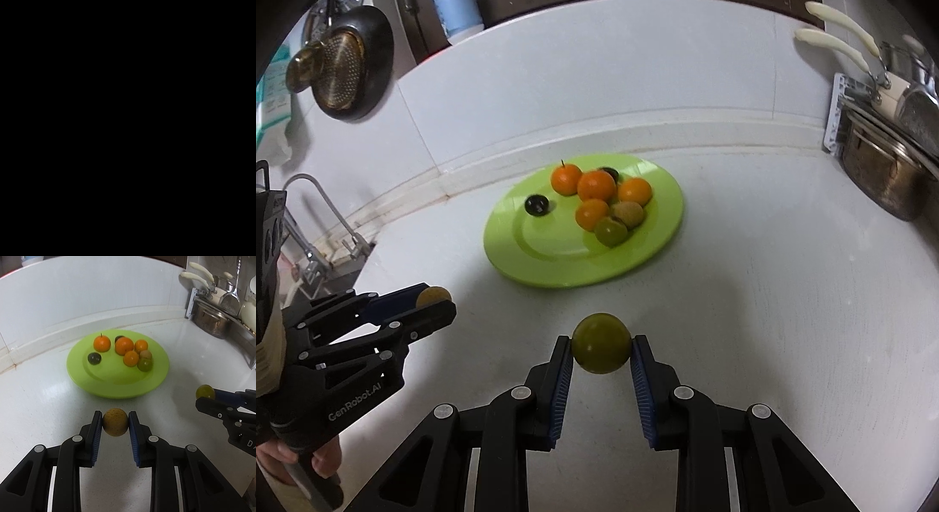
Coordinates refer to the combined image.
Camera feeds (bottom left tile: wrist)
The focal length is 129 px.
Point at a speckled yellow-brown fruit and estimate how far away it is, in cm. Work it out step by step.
Position in the image: (115, 421)
Endpoints: (115, 407), (115, 437)
Size in pixels = 437 - 407 = 30 px
True size ≈ 2.7 cm
Depth = focal length × true size / size in pixels = 129 × 2.7 / 30 = 11.6 cm
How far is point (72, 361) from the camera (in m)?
0.26
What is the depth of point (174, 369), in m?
0.27
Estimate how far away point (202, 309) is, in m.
0.38
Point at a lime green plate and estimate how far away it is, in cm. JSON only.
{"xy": [95, 376], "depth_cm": 24.2}
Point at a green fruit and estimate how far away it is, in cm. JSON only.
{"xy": [145, 364], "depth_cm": 24.0}
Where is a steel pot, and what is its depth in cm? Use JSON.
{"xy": [213, 320], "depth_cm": 35.7}
